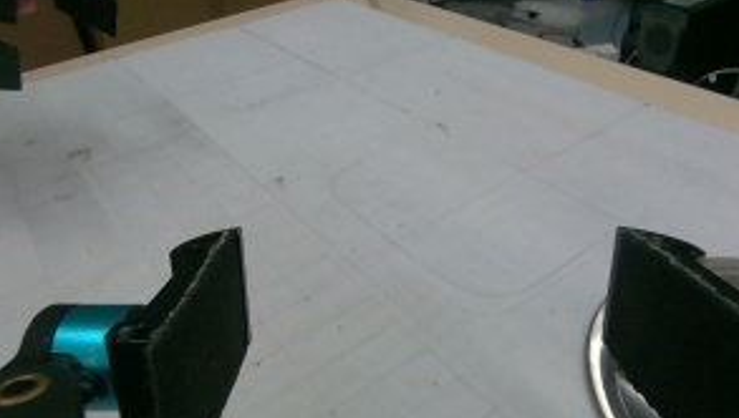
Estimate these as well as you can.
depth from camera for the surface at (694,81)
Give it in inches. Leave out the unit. 59.2
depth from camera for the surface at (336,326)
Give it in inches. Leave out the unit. 9.3
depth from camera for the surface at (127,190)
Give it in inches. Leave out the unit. 13.5
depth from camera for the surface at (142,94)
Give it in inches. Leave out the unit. 18.2
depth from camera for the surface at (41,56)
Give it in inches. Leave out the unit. 61.8
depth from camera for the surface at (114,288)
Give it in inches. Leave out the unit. 10.5
